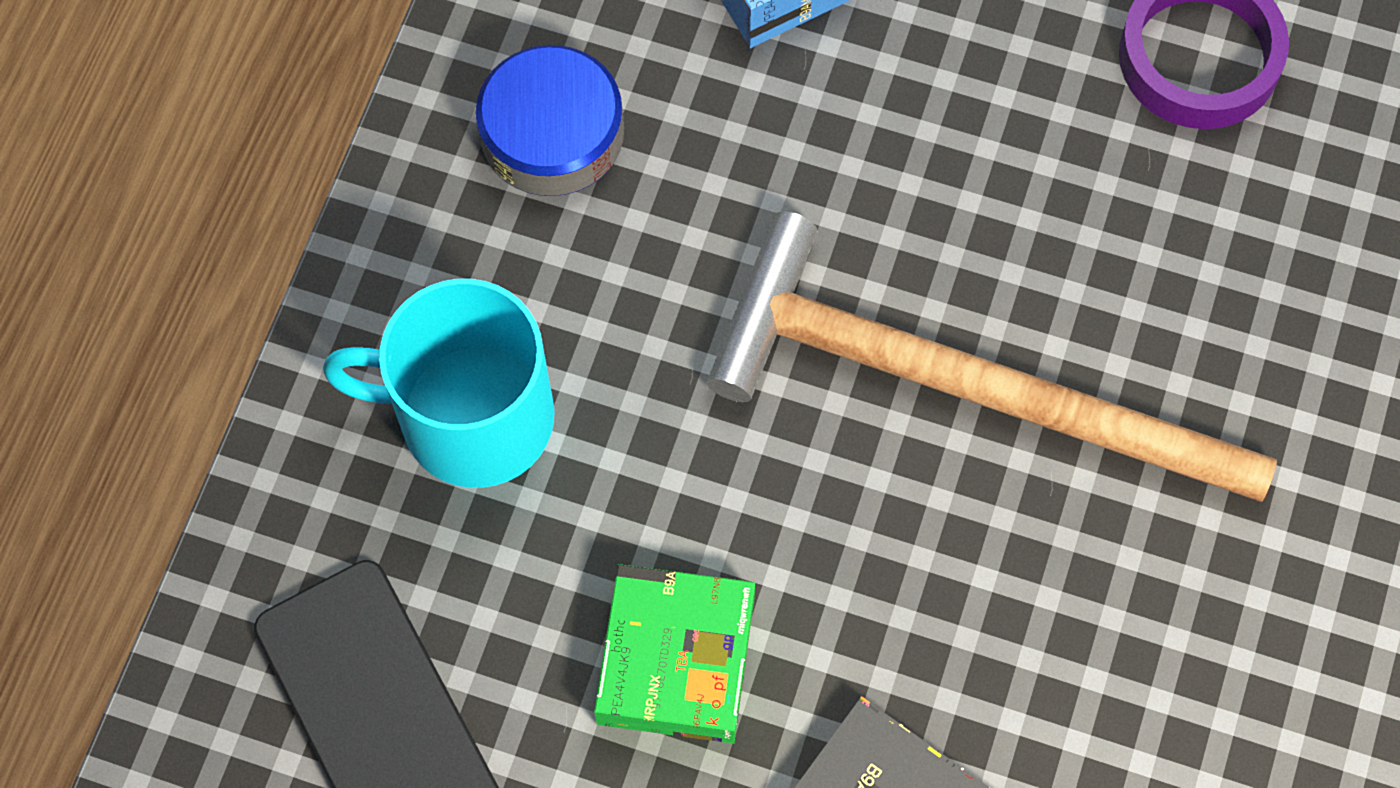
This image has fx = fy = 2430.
Q: Tell me the distance between the camera and the can near x=550, y=120.
A: 1.40 metres
Q: Work out how far the mug near x=460, y=379 is from the camera's viewpoint.
A: 1.38 metres
Q: 0.8 metres: is the hammer near x=953, y=372 farther than that from the camera?
A: yes
Q: Quick one: depth of the surface at x=771, y=254?
A: 1.38 metres
Q: how far the mug near x=460, y=379 from the can near x=550, y=120
A: 0.16 metres
Q: Range to the surface at x=1155, y=465?
A: 1.36 metres
Q: If you measured straight from the box near x=675, y=653 to the hammer near x=953, y=372 with a ruler, what would you get?
A: 0.22 metres
